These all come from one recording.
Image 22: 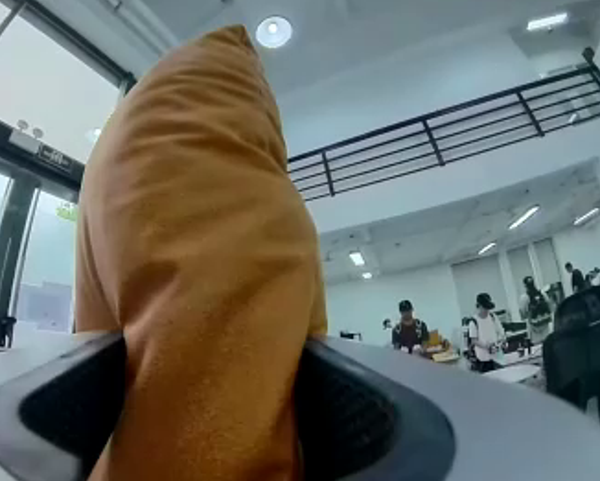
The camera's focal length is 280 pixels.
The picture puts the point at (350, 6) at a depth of 13.2 feet.
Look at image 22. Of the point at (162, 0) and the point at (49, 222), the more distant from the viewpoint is the point at (162, 0).
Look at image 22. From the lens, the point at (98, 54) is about 7.8 feet away.
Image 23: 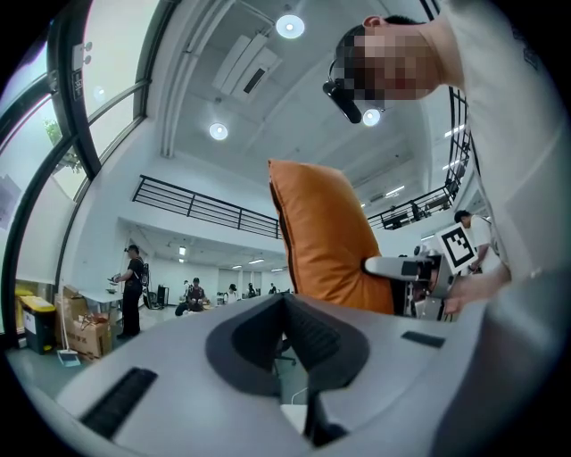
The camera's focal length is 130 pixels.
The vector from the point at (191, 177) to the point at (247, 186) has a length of 6.6 feet.
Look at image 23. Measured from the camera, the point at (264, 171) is 18.3 feet away.
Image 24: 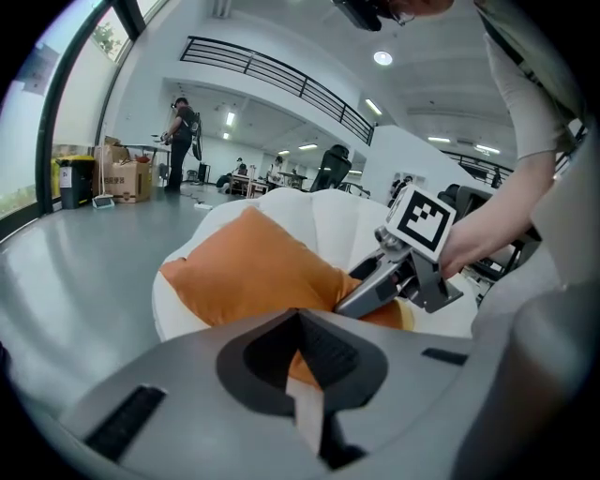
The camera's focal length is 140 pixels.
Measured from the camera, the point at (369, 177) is 13.6 feet away.
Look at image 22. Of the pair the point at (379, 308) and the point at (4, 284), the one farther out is the point at (379, 308).
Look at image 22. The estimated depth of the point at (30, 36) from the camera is 4.9 feet.
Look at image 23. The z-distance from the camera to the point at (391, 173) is 19.3 feet.
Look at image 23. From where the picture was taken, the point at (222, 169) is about 14.4 feet away.
